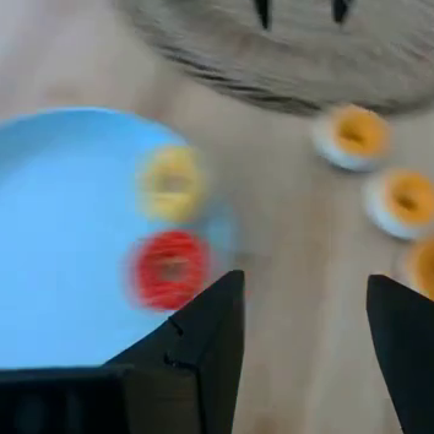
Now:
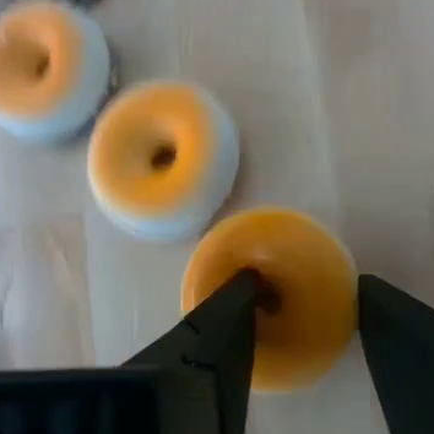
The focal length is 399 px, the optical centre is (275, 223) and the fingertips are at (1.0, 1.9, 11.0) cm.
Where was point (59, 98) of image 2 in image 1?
[366, 157]
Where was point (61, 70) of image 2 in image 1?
[371, 146]
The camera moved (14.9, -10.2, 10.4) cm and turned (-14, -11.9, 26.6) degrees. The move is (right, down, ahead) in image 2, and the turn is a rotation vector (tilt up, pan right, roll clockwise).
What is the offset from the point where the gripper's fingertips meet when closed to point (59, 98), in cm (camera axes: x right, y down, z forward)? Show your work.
Match in image 1: (366, 157)
Lens distortion: small
Without the rotation = (366, 157) rotated by (14, 11.9, -26.6) degrees = (397, -16)
Shift in x = 397 - 59 = 338 px
Pixels from centre = 397 - 275 = 122 px
Depth = (focal length * move right - pixels from centre * move ahead) / shift = (399 * 14.9 - 122 * 10.4) / 338 = (5945.1 - 1268.8) / 338 = 4676.3 / 338 = 13.8 cm
Right of the camera ≈ -7.6 cm
Down from the camera ≈ -4.4 cm
From the fingertips = (right, down, depth) - fingertips = (-7.6, -4.4, 13.8) - (1.0, 1.9, 11.0) = (-8.6, -6.3, 2.8) cm
Between the fingers? no
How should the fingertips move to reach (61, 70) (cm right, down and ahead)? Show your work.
Match in image 1: (371, 146)
Lens distortion: small
Without the rotation = (371, 146) rotated by (14, 11.9, -26.6) degrees = (398, -32)
Shift in x = 398 - 61 = 337 px
Pixels from centre = 398 - 275 = 123 px
Depth = (focal length * move right - pixels from centre * move ahead) / shift = (399 * 14.9 - 123 * 10.4) / 337 = (5945.1 - 1279.2) / 337 = 4665.9 / 337 = 13.8 cm
Right of the camera = (x - centre x) * depth / focal length = (61 - 275) * 13.8 / 399 = -7.4 cm
Down from the camera = (y - centre y) * depth / focal length = (70 - 223) * 13.8 / 399 = -5.3 cm
From the fingertips = (right, down, depth) - fingertips = (-7.4, -5.3, 13.8) - (1.0, 1.9, 11.0) = (-8.4, -7.2, 2.8) cm
Between the fingers? no
